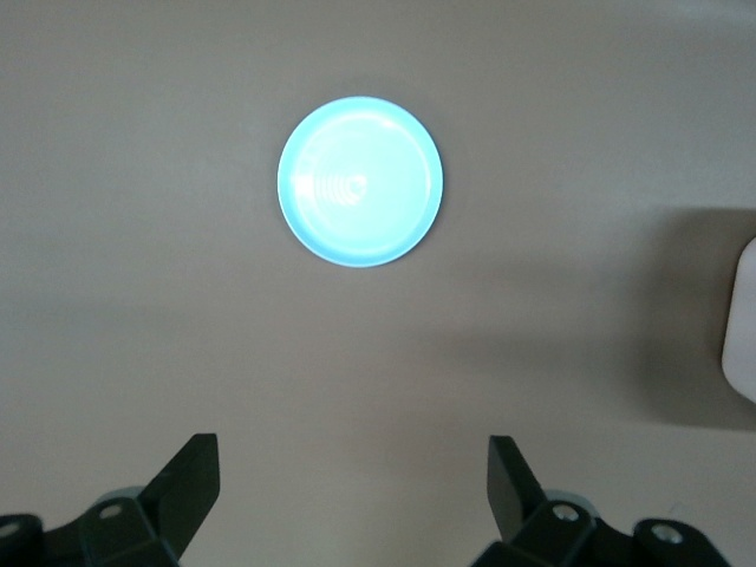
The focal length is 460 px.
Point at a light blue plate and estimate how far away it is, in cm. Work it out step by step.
Location: (360, 181)
Opposite edges: (360, 96), (360, 267)
Size in pixels = 267 - 96 = 171 px
Actual size: about 18.8 cm
Depth = focal length * actual size / size in pixels = 460 * 18.8 / 171 = 50.6 cm
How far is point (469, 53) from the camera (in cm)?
50.0
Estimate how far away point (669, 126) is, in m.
0.496
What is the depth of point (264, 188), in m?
0.536
